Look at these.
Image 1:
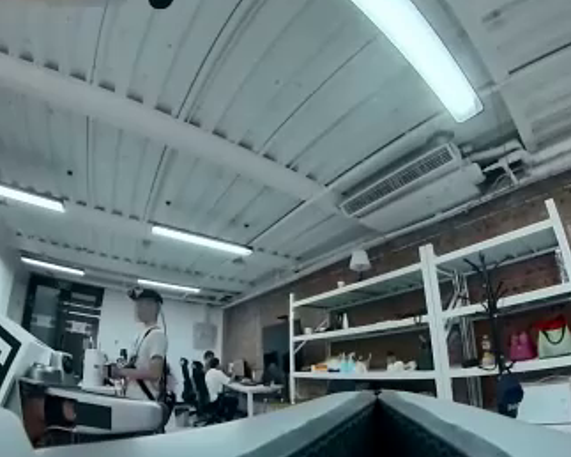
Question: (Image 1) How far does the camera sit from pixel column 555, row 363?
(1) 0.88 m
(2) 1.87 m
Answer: 1

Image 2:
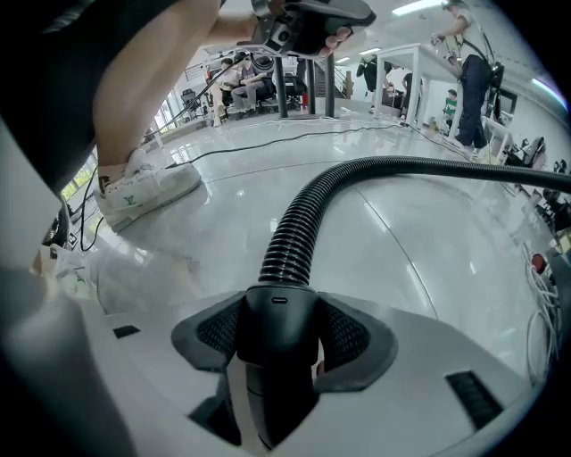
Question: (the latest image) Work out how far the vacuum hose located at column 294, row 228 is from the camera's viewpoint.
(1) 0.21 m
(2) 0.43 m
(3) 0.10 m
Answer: 3

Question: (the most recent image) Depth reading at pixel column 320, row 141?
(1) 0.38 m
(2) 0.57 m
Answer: 1

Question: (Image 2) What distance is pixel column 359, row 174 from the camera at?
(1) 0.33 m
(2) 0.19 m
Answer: 2

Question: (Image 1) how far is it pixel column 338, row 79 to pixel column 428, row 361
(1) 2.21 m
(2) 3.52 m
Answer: 1

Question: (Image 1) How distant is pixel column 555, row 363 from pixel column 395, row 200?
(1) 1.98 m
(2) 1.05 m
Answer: 1

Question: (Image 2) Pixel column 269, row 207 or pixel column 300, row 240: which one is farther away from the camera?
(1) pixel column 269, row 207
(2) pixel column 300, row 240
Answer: 1

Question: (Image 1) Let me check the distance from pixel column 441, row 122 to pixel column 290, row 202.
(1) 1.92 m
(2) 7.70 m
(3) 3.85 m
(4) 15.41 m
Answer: 1

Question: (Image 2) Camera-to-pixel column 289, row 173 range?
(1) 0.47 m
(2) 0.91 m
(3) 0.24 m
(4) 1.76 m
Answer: 3

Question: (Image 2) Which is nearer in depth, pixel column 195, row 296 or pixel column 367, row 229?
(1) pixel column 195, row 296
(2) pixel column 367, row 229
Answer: 1

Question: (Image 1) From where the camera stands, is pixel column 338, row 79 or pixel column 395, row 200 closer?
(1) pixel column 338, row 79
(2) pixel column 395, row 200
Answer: 1

